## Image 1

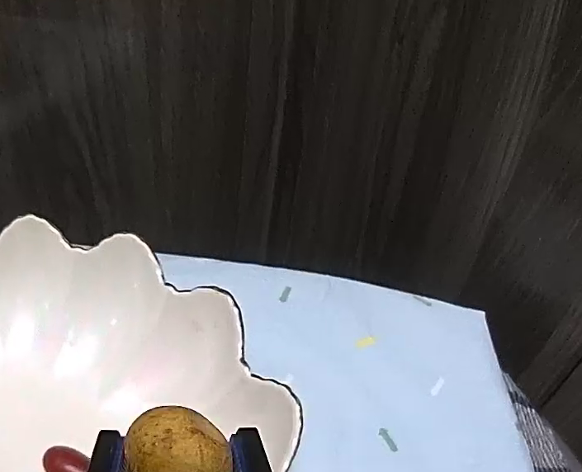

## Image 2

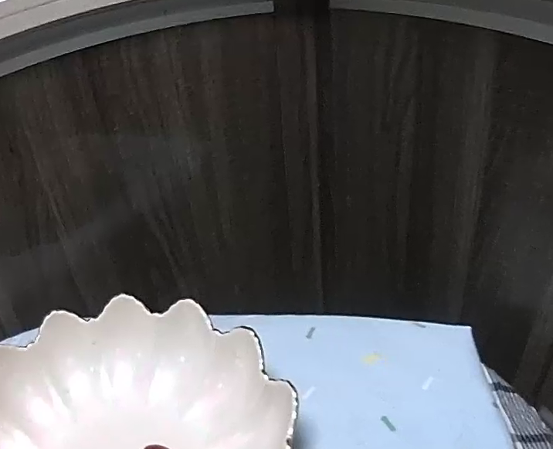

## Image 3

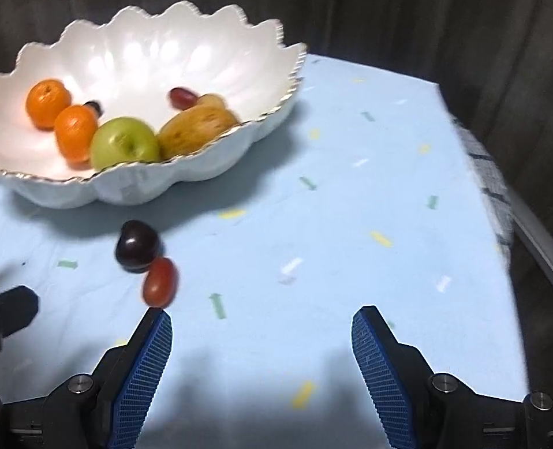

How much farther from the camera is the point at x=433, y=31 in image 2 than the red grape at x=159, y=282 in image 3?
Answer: 19cm
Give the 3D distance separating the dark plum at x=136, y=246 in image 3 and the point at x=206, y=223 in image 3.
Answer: 5cm
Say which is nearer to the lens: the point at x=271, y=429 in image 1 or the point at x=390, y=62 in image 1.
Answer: The point at x=271, y=429 in image 1
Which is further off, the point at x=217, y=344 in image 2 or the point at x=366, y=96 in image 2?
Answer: The point at x=366, y=96 in image 2
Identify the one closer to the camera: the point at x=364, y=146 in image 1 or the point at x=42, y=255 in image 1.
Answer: The point at x=42, y=255 in image 1
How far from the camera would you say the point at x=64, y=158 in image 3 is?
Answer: 24cm
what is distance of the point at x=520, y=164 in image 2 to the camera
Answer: 33cm
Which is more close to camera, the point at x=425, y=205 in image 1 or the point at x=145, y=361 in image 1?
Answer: The point at x=145, y=361 in image 1
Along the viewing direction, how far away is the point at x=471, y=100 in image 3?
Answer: 35cm
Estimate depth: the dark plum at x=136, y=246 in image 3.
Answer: 19cm
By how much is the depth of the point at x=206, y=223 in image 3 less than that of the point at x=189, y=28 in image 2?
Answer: 25cm
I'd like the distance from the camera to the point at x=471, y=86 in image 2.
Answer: 36cm
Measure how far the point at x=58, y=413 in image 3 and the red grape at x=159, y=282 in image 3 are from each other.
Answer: 12cm
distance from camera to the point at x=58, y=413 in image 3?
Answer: 6cm
